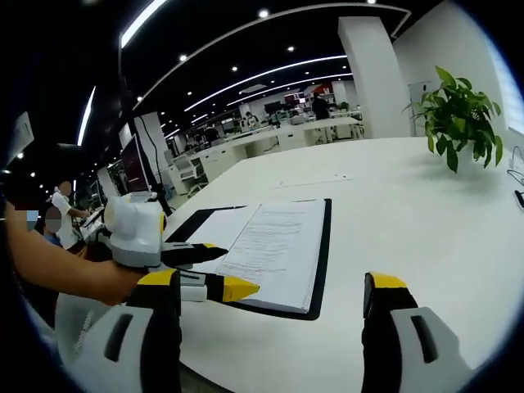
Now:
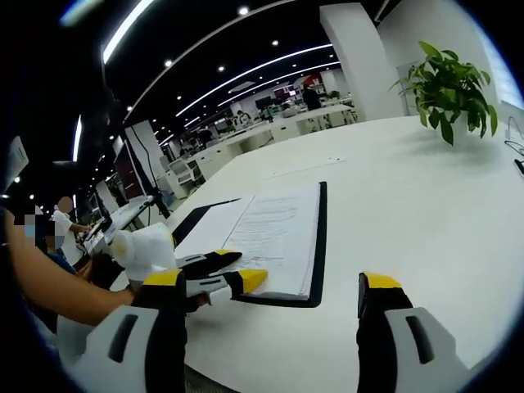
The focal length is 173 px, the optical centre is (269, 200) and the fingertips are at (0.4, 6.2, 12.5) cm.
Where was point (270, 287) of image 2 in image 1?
[272, 298]
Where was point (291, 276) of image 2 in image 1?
[293, 289]
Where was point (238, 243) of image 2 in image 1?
[242, 251]
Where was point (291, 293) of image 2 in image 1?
[293, 306]
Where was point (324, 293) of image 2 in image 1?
[323, 306]
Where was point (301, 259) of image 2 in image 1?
[303, 273]
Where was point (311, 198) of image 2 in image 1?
[316, 215]
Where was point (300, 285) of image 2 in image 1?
[302, 299]
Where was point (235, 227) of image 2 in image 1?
[240, 235]
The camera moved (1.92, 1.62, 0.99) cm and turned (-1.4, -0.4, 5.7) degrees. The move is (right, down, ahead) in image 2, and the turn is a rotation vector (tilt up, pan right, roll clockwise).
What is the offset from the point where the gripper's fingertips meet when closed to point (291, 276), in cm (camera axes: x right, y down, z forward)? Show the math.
Match in image 1: (293, 289)
Lens distortion: too large to triangulate
Estimated depth ~ 21.5 cm
Right of the camera ~ 3.1 cm
Down from the camera ~ 10.2 cm
Offset = (right, down, depth) - fingertips = (3.1, 10.2, 21.5) - (0.4, 6.2, 12.5) = (2.7, 4.0, 9.0) cm
Between the fingers? no
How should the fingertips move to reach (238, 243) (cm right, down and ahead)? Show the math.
Match in image 1: (242, 251)
Lens distortion: too large to triangulate
Estimated depth ~ 32.5 cm
Right of the camera ~ -5.9 cm
Down from the camera ~ 8.4 cm
Offset = (right, down, depth) - fingertips = (-5.9, 8.4, 32.5) - (0.4, 6.2, 12.5) = (-6.3, 2.2, 20.0) cm
Between the fingers? no
